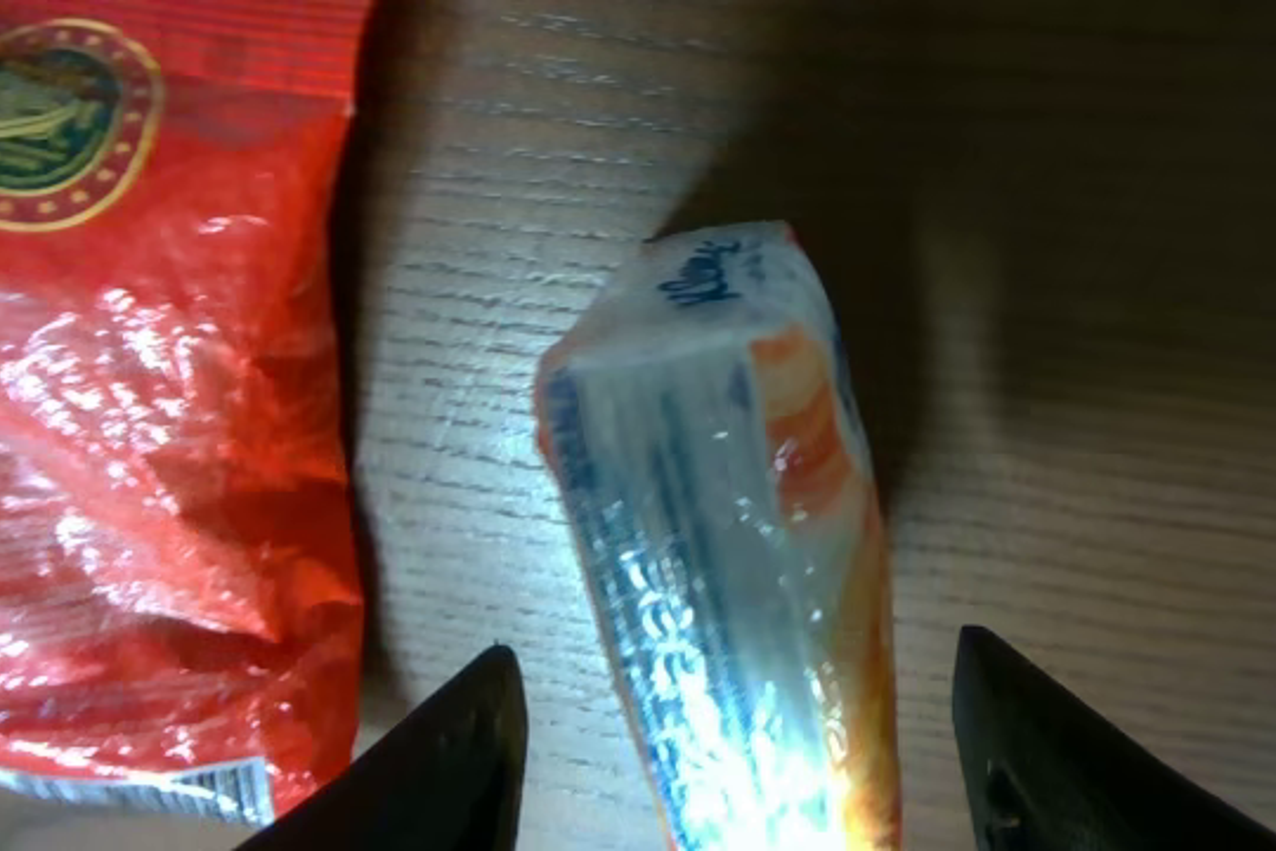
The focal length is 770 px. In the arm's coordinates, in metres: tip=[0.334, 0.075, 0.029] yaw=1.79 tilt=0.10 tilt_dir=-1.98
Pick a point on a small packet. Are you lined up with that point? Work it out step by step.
Small packet: at (698, 417)
Spot straight below the gripper: (719, 703)
Offset right in the picture ≈ -0.001 m
Offset up in the picture ≈ 0.041 m
Picture right, in the arm's axes = (cos(yaw), sin(yaw)) = (cos(1.79), sin(1.79)) = (-0.217, 0.976)
Picture up, in the arm's axes = (-sin(yaw), cos(yaw)) = (-0.976, -0.217)
Move = offset right · picture right + offset up · picture up = -0.001 · (-0.217, 0.976) + 0.041 · (-0.976, -0.217) = (-0.040, -0.010) m
Goal = tip + move = (0.334, 0.075) + (-0.040, -0.010) = (0.294, 0.065) m
Length of the move = √((-0.040)² + (-0.010)²) = 0.041 m
Lined up (within 0.02 m)? 0.041 ≥ 0.02, so no
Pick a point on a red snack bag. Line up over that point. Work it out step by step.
Red snack bag: at (168, 603)
Spot straight below the gripper: (719, 703)
Offset right in the picture ≈ -0.088 m
Offset up in the picture ≈ -0.004 m
Picture right, in the arm's axes = (cos(yaw), sin(yaw)) = (cos(1.79), sin(1.79)) = (-0.217, 0.976)
Picture up, in the arm's axes = (-sin(yaw), cos(yaw)) = (-0.976, -0.217)
Move = offset right · picture right + offset up · picture up = -0.088 · (-0.217, 0.976) + (-0.004) · (-0.976, -0.217) = (0.023, -0.085) m
Goal = tip + move = (0.334, 0.075) + (0.023, -0.085) = (0.357, -0.010) m
Length of the move = √(0.023² + (-0.085)²) = 0.088 m
Lined up to begin with (within 0.02 m)? 0.088 ≥ 0.02, so no
